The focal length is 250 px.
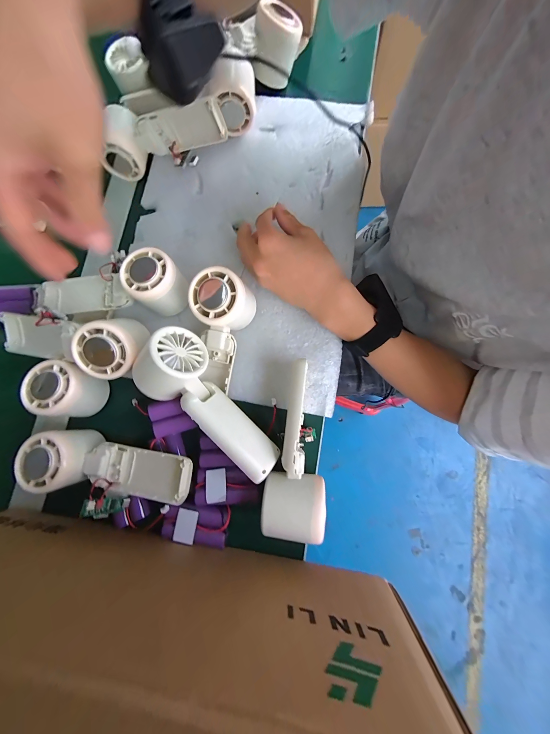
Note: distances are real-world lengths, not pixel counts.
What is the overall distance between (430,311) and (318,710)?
1.050 ft

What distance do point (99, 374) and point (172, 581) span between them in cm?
19.4

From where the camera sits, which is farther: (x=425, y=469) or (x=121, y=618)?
(x=425, y=469)

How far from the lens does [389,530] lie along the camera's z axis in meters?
0.895

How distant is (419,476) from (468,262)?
3.073 ft

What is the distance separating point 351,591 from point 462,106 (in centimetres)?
39.5

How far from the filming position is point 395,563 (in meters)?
0.864

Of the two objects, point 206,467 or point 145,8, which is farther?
point 206,467

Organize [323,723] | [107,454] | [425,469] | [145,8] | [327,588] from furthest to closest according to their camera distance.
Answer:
[425,469], [107,454], [327,588], [145,8], [323,723]

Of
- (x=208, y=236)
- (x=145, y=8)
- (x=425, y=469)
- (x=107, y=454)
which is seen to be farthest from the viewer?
(x=425, y=469)

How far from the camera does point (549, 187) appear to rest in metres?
0.148

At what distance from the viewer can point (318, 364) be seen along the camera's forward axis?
0.277 meters

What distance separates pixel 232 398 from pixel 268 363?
56 mm

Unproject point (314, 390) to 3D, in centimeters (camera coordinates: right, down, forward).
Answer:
(4.5, 2.6, 27.6)

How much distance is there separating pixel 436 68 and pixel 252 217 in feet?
0.661

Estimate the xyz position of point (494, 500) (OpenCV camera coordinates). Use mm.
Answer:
(776, 471, 876)

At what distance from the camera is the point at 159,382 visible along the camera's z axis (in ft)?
0.767

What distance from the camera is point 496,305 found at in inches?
7.36

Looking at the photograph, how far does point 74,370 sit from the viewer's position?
0.257 m

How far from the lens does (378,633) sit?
168mm

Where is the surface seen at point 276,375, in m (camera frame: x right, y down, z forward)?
(0.002, 0.010, 0.278)

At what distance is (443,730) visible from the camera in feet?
0.402

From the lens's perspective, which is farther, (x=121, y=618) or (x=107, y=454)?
(x=107, y=454)
